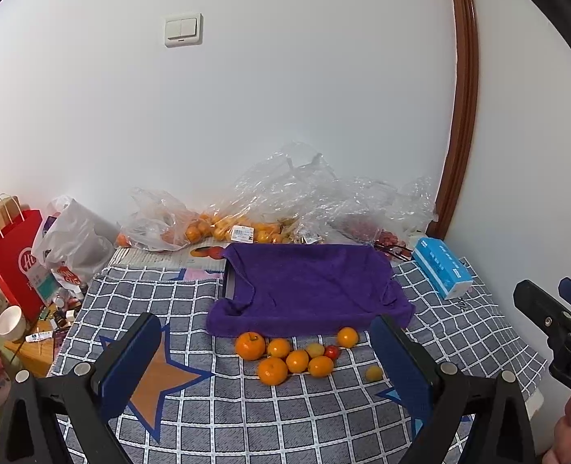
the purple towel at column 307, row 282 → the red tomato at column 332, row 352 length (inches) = 6.7
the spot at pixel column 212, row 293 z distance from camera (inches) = 16.9
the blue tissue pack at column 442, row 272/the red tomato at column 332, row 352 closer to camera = red tomato
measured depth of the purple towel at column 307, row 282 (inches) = 19.1
